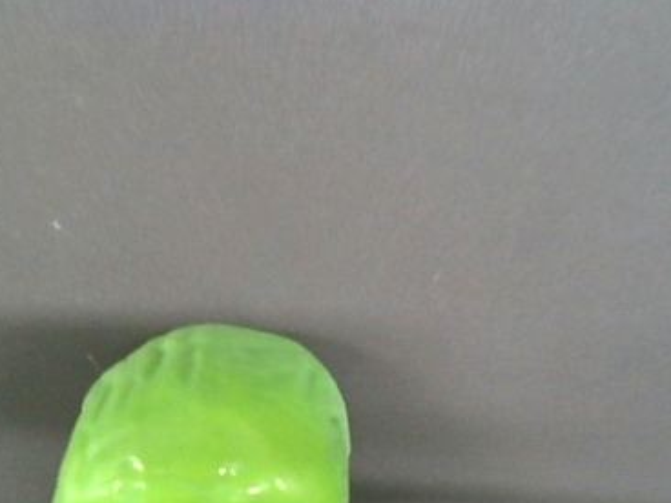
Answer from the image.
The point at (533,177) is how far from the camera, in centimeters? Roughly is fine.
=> Somewhere near 19 centimeters.
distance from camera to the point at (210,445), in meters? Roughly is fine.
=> 0.12 meters from the camera.
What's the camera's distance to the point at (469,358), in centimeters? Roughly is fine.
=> The point at (469,358) sits about 20 centimeters away.
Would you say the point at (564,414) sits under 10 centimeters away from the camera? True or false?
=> False
